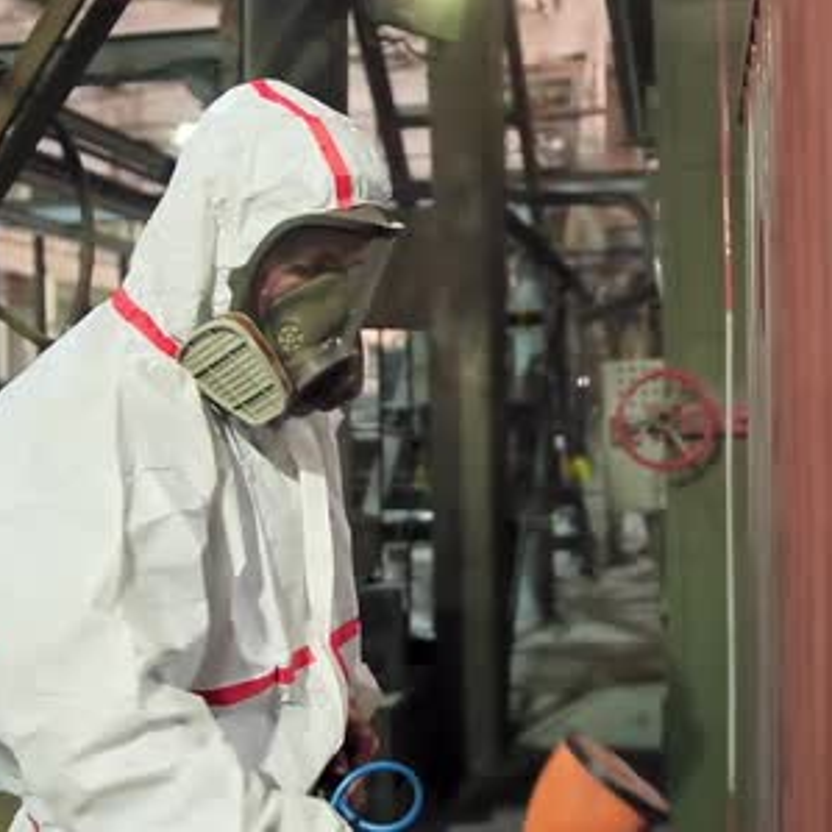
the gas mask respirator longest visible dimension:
0.31 m
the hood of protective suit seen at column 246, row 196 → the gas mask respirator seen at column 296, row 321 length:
0.16 m
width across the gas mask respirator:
0.20 m
